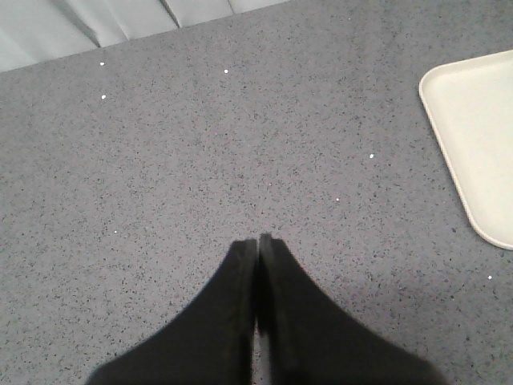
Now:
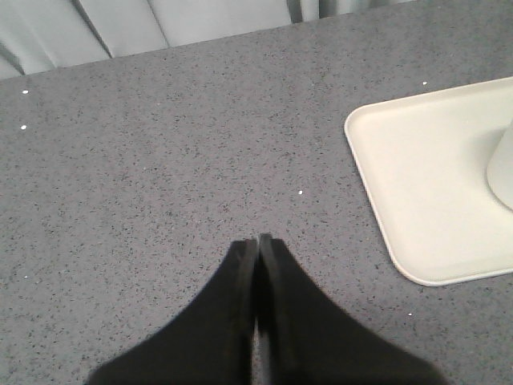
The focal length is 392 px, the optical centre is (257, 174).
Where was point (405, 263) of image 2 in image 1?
[486, 227]
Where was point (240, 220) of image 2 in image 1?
[310, 183]
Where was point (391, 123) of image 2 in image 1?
[470, 82]
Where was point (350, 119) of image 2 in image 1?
[425, 81]
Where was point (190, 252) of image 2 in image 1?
[262, 212]
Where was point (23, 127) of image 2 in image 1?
[103, 96]
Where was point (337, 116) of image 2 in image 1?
[411, 77]
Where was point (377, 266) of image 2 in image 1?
[454, 229]
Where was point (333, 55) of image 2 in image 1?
[406, 13]
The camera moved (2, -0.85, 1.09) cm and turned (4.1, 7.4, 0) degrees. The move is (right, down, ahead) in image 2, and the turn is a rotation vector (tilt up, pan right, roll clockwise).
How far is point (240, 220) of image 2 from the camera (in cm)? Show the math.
Same point in image 1: (310, 183)
Lens distortion: small
Without the rotation = (310, 183) rotated by (-4.1, -7.4, 0) degrees = (259, 211)
Shift in x = 259 − 240 = 19 px
Pixels from centre = 259 − 257 = 2 px
Depth = (focal length × move right − pixels from centre × move ahead) ÷ shift = (392 × 2 − 2 × 1.09) ÷ 19 = (784 − 2.18) ÷ 19 = 781.82 ÷ 19 = 41.1 cm
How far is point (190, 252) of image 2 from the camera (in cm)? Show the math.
Same point in image 1: (262, 212)
Lens distortion: small
Without the rotation = (262, 212) rotated by (-4.1, -7.4, 0) degrees = (211, 241)
Shift in x = 211 − 190 = 21 px
Pixels from centre = 211 − 257 = -46 px
Depth = (focal length × move right − pixels from centre × move ahead) ÷ shift = (392 × 2 − (-46) × 1.09) ÷ 21 = (784 − (-50.14)) ÷ 21 = 834.14 ÷ 21 = 39.7 cm
